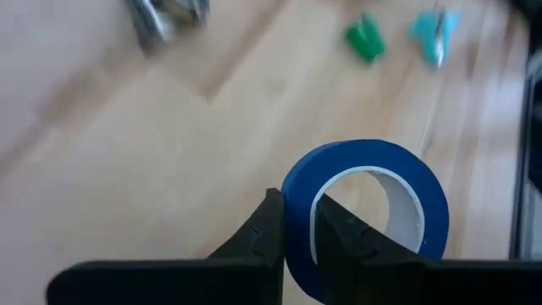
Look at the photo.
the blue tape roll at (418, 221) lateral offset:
0.048 m to the right.
